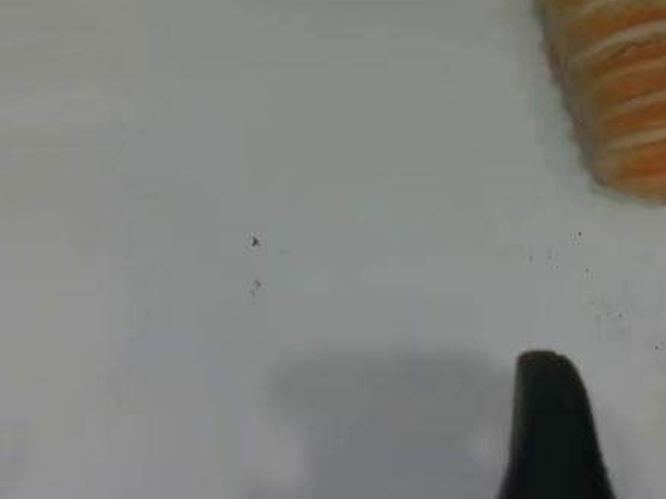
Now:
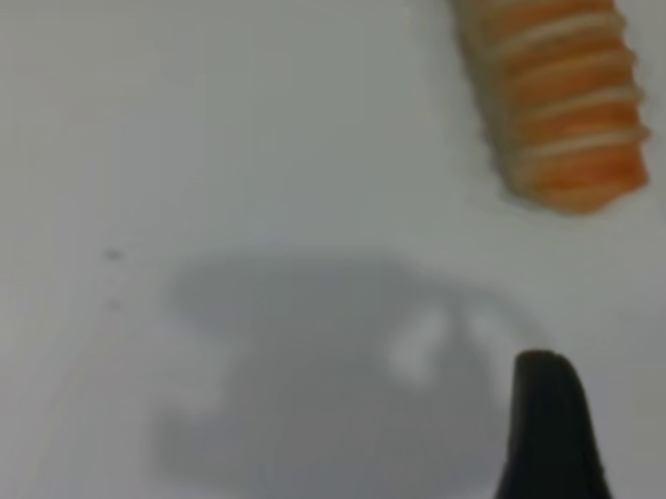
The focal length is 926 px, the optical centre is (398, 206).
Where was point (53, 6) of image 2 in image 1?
[198, 40]
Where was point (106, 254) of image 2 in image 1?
[245, 246]
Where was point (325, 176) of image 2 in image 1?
[430, 176]
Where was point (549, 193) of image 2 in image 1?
[632, 181]
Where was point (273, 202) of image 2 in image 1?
[385, 199]
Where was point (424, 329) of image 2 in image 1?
[521, 309]
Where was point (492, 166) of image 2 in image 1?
[579, 162]
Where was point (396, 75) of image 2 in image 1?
[491, 85]
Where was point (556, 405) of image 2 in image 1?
on the gripper
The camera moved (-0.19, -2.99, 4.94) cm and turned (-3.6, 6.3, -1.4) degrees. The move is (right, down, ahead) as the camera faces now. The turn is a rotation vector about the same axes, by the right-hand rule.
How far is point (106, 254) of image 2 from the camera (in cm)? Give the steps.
Same point in image 1: (245, 246)
Lens distortion: small
Corrected for the turn = (245, 246) rotated by (3.6, -6.3, 1.4) degrees = (138, 183)
Parallax in y = 183 - 254 = -71 px
Pixels from centre = 183 - 206 = -23 px
Depth = (focal length × move down - pixels from centre × move ahead) / parallax = (926 × (-2.99) - (-23) × 4.94) / (-71) = (-2768.74 - (-113.62)) / (-71) = -2655.12 / (-71) = 37.4 cm
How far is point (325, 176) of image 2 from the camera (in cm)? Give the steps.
Same point in image 1: (430, 176)
Lens distortion: small
Corrected for the turn = (430, 176) rotated by (3.6, -6.3, 1.4) degrees = (329, 117)
Parallax in y = 117 - 176 = -59 px
Pixels from centre = 117 - 206 = -89 px
Depth = (focal length × move down - pixels from centre × move ahead) / parallax = (926 × (-2.99) - (-89) × 4.94) / (-59) = (-2768.74 - (-439.66)) / (-59) = -2329.08 / (-59) = 39.5 cm
